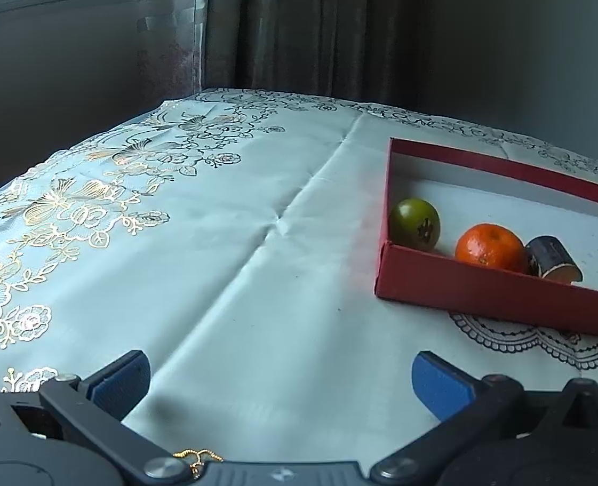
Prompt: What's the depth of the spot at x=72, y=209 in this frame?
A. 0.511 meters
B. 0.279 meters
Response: B

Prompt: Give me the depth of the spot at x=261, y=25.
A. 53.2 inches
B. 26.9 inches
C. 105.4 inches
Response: B

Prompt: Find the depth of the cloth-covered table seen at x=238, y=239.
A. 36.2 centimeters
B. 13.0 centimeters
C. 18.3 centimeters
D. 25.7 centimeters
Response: D

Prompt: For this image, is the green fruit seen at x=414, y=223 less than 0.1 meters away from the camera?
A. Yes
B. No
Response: B

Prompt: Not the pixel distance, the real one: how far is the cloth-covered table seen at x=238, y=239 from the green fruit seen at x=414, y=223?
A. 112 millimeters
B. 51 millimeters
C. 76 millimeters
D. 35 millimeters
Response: A

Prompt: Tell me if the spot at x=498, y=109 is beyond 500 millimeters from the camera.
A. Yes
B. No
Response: A

